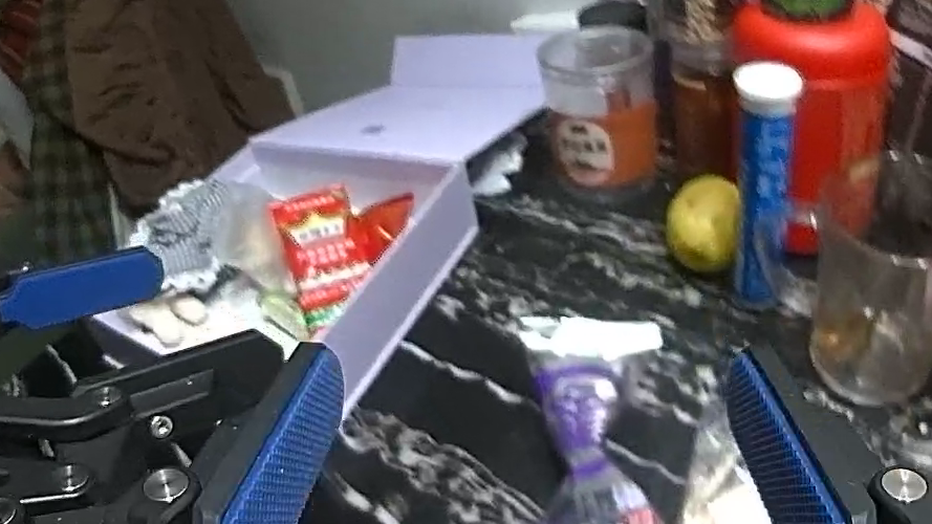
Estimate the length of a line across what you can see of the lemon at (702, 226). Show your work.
Real size ≈ 6.1 cm
Opposite edges: (702, 175), (702, 274)
Size in the image = 274 - 175 = 99 px
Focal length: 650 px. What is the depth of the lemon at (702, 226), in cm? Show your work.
Distance from the camera = focal length · real size / size in the image = 650 · 6.1 / 99 = 40.1 cm
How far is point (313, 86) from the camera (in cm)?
106.3
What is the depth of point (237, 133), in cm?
101.2
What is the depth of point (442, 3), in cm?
79.7
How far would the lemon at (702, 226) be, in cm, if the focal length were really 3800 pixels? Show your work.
Distance from the camera = focal length · real size / size in the image = 3800 · 6.1 / 99 = 234.1 cm
